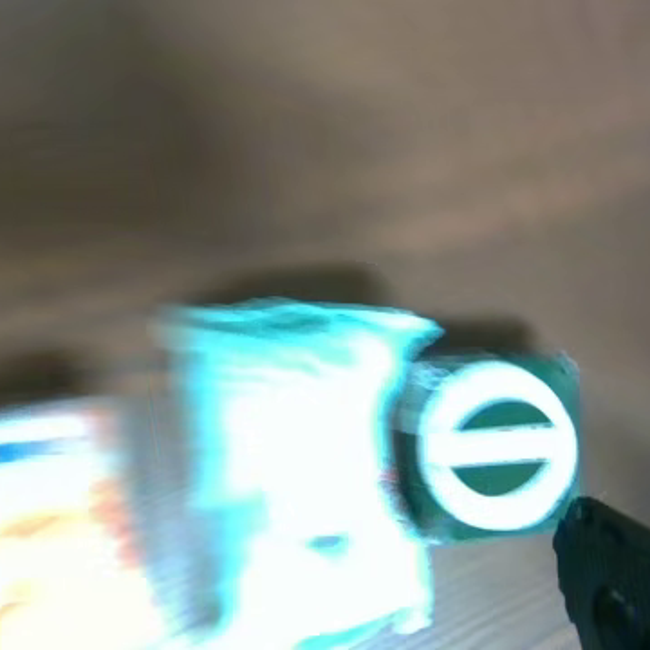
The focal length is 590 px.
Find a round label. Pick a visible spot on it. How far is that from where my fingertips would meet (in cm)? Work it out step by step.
Where the fingertips would meet: at (260, 533), depth: about 9.5 cm
Round label: at (484, 385), depth: about 20.6 cm
Forward = object depth - fingertip depth = 20.6 - 9.5 = 11.1 cm
Right of the fingertips: about 7.8 cm
Down from the fingertips: about -1.3 cm
Straight-line distance = sqrt(forward^2 + right^2 + down^2) = sqrt(11.1^2 + 7.8^2 + (-1.3)^2) = 13.6 cm
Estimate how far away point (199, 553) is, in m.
0.207
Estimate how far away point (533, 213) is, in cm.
24.0
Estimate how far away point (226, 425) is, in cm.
19.1
